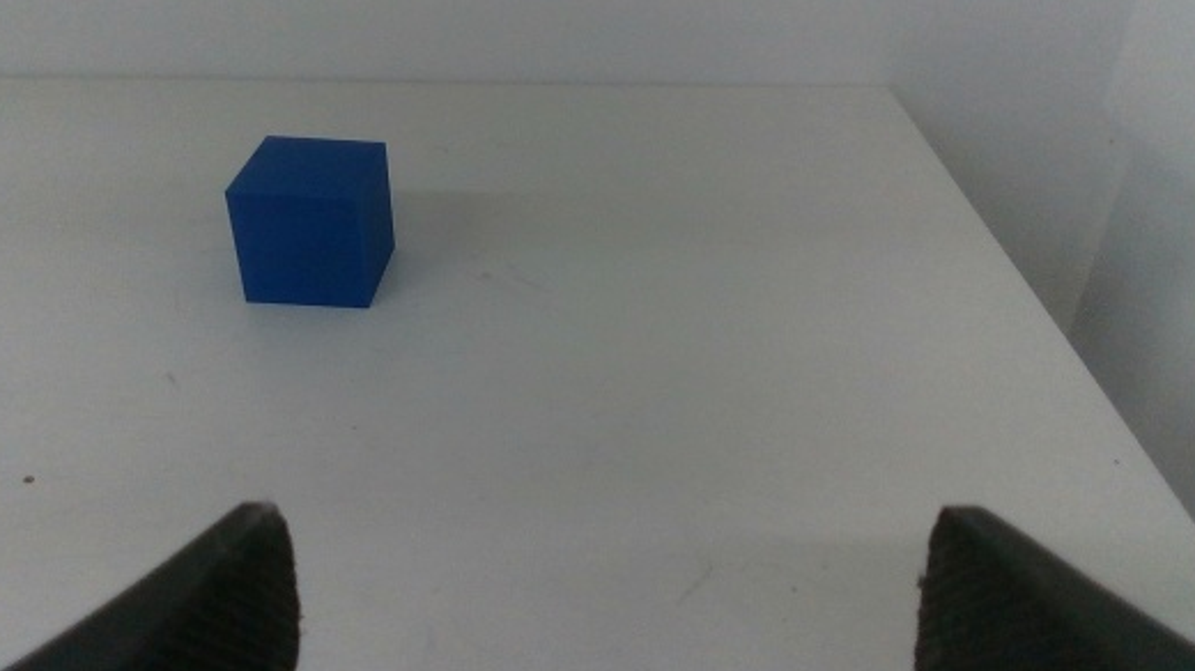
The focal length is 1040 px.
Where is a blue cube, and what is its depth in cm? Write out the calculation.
Position in the image: (311, 184)
Endpoints: (304, 304), (313, 139)
Size in the image = √((313 - 304)² + (304 - 139)²) = 165 px
Actual size ≈ 6.8 cm
Distance from the camera = focal length × actual size / size in the image = 1040 × 6.8 / 165 = 42.9 cm
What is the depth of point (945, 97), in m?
0.652
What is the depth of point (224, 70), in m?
0.637
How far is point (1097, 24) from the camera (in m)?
0.625
